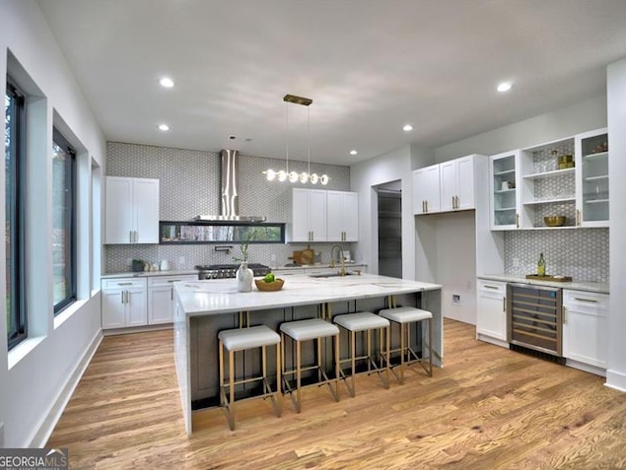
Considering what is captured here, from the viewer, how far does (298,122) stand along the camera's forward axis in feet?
13.8

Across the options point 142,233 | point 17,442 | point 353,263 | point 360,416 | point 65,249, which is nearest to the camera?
point 17,442

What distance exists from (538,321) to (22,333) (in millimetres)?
4636

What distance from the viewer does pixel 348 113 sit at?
3924 millimetres

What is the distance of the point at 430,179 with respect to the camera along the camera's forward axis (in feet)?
16.1

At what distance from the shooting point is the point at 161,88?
3202 mm

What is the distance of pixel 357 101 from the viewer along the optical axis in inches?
142

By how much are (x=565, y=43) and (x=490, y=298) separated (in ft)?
9.04

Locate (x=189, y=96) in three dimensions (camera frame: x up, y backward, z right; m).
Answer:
(1.46, -3.38, -1.29)

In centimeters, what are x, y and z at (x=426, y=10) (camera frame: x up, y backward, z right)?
(149, -214, 75)

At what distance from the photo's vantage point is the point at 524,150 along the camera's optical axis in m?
3.96

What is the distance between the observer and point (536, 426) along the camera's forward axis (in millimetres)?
2306

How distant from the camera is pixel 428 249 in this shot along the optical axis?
17.5 ft

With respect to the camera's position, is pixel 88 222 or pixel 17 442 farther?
pixel 88 222

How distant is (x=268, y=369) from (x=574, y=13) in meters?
3.56

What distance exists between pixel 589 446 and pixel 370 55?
318 cm

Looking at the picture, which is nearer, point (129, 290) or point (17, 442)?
point (17, 442)

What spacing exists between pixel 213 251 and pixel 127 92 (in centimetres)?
292

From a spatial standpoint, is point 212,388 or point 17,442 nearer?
point 17,442

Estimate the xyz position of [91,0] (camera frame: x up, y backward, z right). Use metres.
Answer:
(1.49, -2.05, -1.41)

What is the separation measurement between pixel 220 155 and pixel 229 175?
16.8 inches

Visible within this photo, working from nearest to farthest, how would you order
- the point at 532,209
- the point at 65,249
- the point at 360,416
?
the point at 360,416
the point at 65,249
the point at 532,209

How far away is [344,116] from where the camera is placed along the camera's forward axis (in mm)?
4016
